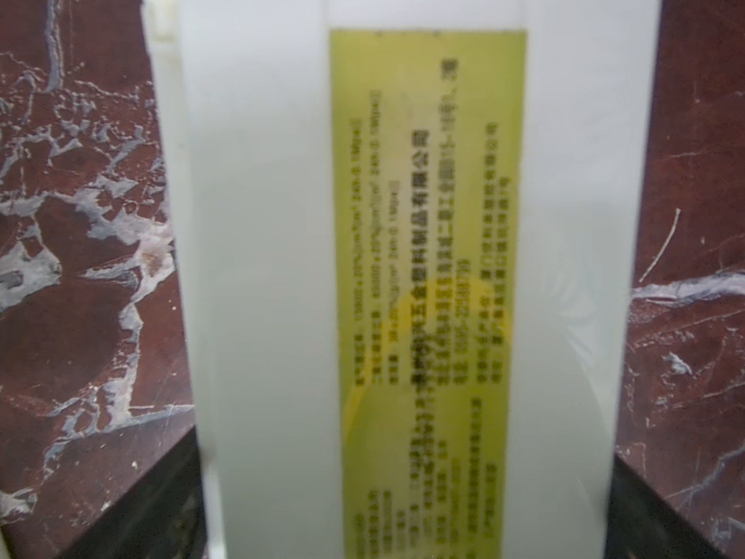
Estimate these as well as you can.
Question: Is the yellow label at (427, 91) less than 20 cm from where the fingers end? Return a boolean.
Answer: true

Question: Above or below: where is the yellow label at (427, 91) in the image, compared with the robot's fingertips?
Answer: above

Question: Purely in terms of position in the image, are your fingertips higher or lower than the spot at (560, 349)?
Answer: lower

